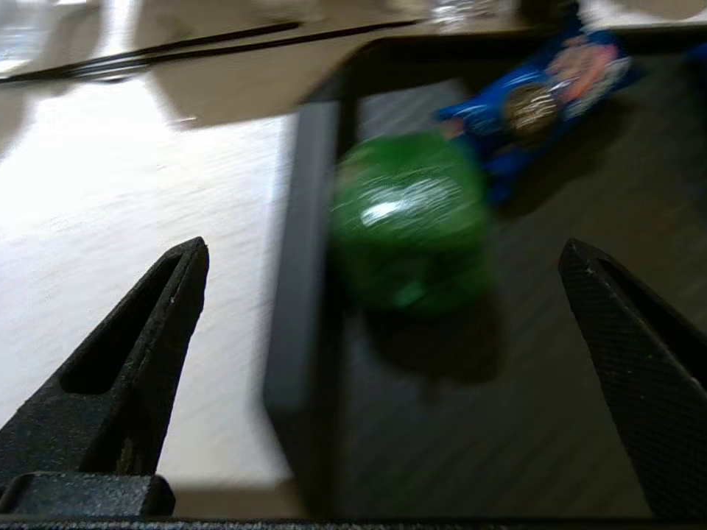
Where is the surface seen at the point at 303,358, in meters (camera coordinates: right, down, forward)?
(-0.024, 0.045, 0.227)

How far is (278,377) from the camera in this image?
0.23 m

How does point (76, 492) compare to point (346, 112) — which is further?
point (346, 112)

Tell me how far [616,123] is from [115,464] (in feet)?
1.05

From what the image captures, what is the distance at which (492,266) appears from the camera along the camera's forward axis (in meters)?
0.26

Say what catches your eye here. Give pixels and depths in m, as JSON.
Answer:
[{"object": "dark tray", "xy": [305, 294], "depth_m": 0.239}]

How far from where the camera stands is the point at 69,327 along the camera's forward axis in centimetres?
27.8

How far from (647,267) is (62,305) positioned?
0.34 metres

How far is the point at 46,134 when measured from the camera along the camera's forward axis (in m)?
0.34

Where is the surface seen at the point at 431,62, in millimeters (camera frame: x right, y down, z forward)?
(53, -138, 325)

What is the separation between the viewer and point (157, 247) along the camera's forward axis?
293 millimetres

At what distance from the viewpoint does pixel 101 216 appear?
1.002 ft

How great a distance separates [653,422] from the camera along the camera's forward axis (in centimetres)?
8.8

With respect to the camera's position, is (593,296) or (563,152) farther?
(563,152)

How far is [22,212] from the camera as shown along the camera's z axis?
12.33 inches

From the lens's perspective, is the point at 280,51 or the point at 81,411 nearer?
the point at 81,411

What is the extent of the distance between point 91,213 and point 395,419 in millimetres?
232

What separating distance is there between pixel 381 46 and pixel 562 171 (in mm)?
145
